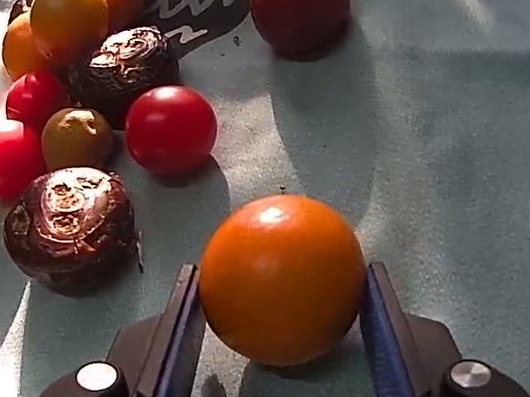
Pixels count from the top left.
(1) Ignore everything else; how wide is the smooth orange located at <281, 269>?
Solution: about 3.6 centimeters
(2) Work out how far the smooth orange located at <281, 269> is from the camera's viewpoint.
Solution: about 10.1 centimeters
